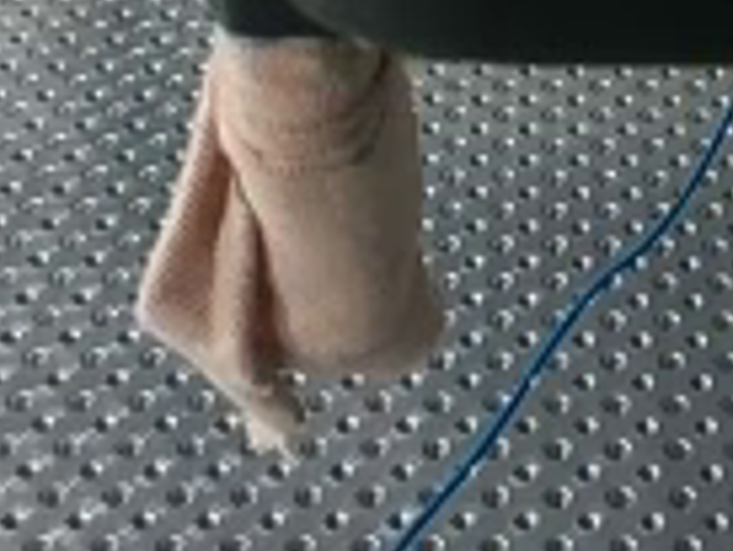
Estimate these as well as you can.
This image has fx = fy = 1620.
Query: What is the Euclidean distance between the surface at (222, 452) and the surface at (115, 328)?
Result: Roughly 2.8 inches
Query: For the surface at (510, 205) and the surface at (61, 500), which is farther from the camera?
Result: The surface at (510, 205)
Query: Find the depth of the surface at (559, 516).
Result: Roughly 20.1 inches
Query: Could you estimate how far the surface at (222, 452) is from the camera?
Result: Roughly 21.3 inches
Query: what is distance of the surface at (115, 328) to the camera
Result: Roughly 23.1 inches
